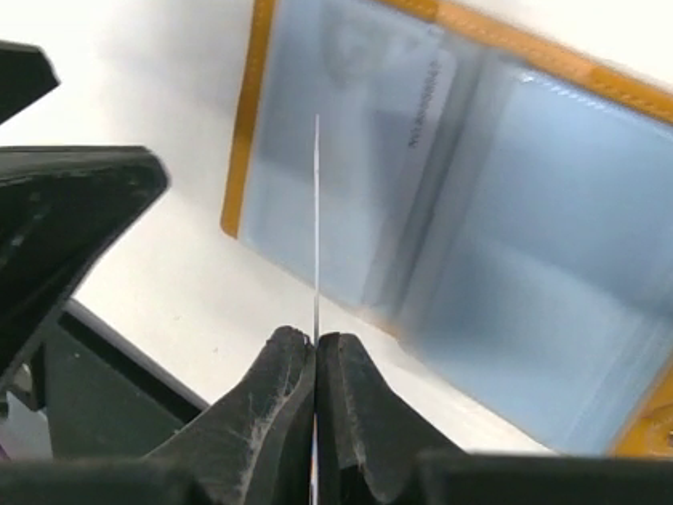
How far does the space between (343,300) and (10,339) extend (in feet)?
0.363

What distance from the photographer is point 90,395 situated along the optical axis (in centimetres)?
38.8

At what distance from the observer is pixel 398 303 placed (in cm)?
22.4

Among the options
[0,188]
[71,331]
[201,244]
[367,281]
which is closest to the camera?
[0,188]

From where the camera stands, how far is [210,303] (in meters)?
0.287

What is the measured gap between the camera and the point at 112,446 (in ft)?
1.296

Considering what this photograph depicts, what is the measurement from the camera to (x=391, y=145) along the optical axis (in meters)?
0.202

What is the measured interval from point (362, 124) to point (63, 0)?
0.147 metres

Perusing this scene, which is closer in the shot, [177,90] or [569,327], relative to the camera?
[569,327]

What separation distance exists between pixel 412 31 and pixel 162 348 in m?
0.201

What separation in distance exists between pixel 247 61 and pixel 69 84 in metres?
0.105

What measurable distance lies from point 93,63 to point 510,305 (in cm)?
18.9

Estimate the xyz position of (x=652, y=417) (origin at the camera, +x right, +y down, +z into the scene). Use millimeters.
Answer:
(81, 42, 176)

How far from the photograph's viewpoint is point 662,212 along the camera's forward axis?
162mm

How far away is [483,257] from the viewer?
7.81 inches

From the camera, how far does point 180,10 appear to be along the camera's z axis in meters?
0.235

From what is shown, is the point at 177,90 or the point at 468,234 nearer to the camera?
the point at 468,234

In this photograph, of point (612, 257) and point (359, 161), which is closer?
point (612, 257)

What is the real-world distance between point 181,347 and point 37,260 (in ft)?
0.514

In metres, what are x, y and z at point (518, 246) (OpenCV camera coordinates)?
(0.050, -0.002, 0.190)

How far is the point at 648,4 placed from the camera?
150 millimetres

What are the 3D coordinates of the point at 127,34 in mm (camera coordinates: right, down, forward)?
(-78, -81, 256)

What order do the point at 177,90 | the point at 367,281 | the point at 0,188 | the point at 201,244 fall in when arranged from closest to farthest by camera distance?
1. the point at 0,188
2. the point at 367,281
3. the point at 177,90
4. the point at 201,244
